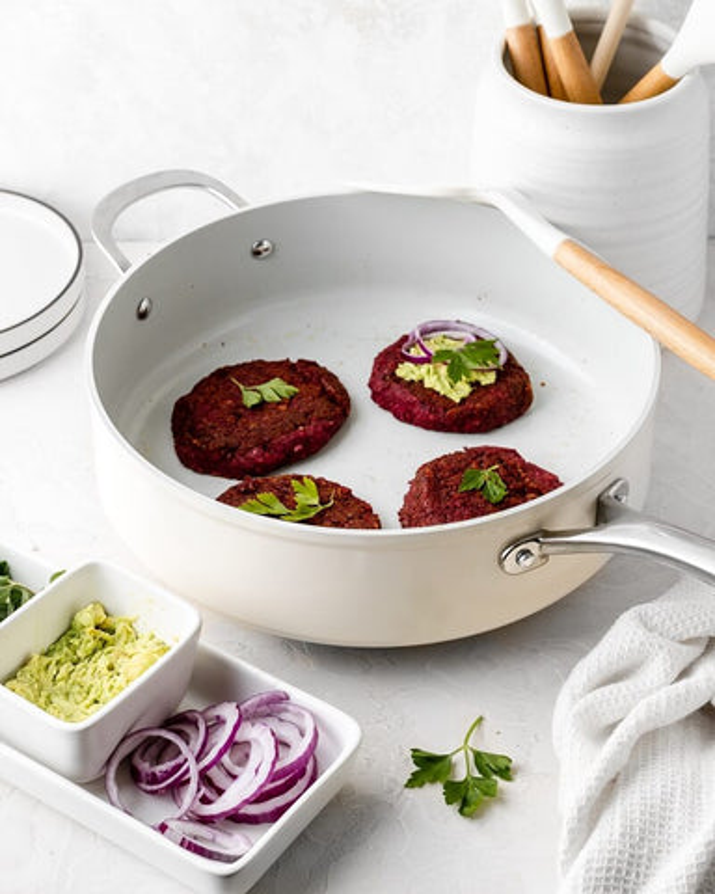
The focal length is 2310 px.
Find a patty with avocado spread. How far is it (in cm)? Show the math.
Pixel: (447, 397)
Endpoints: (369, 382), (529, 405)
Size in the image = sqrt((529 - 369)**2 + (405 - 382)**2) = 162 px
True size ~ 8.5 cm
Depth = focal length * true size / size in the image = 2310 * 8.5 / 162 = 121.2 cm
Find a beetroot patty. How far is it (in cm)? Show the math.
Pixel: (259, 425)
Endpoints: (174, 440), (347, 395)
Size in the image = sqrt((347 - 174)**2 + (440 - 395)**2) = 179 px
True size ~ 9.3 cm
Depth = focal length * true size / size in the image = 2310 * 9.3 / 179 = 120.0 cm
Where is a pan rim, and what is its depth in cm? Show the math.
Pixel: (313, 529)
Endpoints: (90, 390), (598, 474)
Size in the image = sqrt((598 - 90)**2 + (474 - 390)**2) = 515 px
True size ~ 22.8 cm
Depth = focal length * true size / size in the image = 2310 * 22.8 / 515 = 102.3 cm
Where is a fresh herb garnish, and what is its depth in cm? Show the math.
Pixel: (473, 773)
Endpoints: (414, 772), (511, 775)
Size in the image = sqrt((511 - 414)**2 + (775 - 772)**2) = 97 px
True size ~ 4.3 cm
Depth = focal length * true size / size in the image = 2310 * 4.3 / 97 = 102.4 cm
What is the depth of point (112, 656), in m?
1.035
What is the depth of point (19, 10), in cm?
134.4
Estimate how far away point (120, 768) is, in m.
1.026
